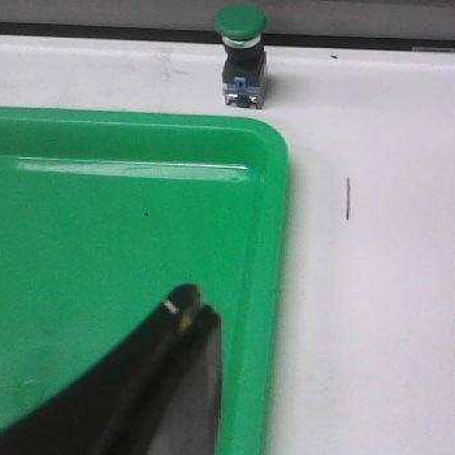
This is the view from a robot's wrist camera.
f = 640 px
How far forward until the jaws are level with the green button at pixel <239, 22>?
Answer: Roughly 371 mm.
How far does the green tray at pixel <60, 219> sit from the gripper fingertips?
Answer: Roughly 364 mm.
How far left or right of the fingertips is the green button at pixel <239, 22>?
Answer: Left: 67 mm.
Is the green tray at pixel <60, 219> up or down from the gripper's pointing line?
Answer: Down.
